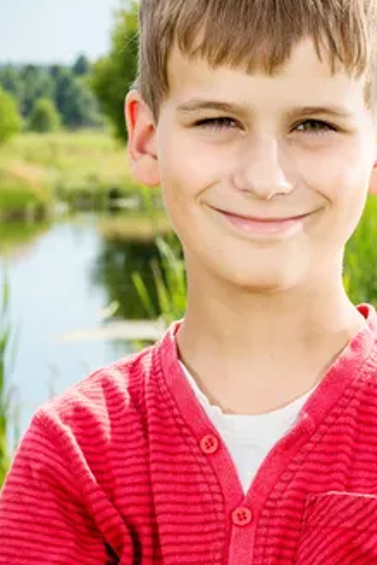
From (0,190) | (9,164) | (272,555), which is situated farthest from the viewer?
(9,164)

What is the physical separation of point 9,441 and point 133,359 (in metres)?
3.15

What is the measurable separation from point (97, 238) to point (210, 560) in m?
21.0

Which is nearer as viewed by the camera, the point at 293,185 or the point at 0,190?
the point at 293,185

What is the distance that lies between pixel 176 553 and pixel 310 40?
513 millimetres

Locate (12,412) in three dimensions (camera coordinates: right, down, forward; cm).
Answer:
(-67, 49, 458)

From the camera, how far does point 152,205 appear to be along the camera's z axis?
12.1 ft

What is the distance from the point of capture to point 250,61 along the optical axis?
46.1 inches

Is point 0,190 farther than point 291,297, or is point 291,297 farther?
point 0,190

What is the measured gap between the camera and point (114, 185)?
37906 mm

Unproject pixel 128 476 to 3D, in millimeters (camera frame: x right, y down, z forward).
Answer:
(-61, 194, 1206)

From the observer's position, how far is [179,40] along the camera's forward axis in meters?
1.22

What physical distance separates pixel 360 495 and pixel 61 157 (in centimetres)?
4892

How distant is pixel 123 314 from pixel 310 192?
10358mm

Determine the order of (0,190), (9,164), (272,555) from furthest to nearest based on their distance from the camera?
1. (9,164)
2. (0,190)
3. (272,555)

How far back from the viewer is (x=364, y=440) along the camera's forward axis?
117 centimetres

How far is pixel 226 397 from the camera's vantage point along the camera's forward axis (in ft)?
4.13

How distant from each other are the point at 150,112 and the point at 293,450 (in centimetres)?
41

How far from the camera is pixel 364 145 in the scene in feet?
4.00

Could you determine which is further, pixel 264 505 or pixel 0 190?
pixel 0 190

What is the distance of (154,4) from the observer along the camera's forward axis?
4.19 feet

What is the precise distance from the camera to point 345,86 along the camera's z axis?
3.90 ft

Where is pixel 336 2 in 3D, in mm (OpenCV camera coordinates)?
(145, -273, 1201)
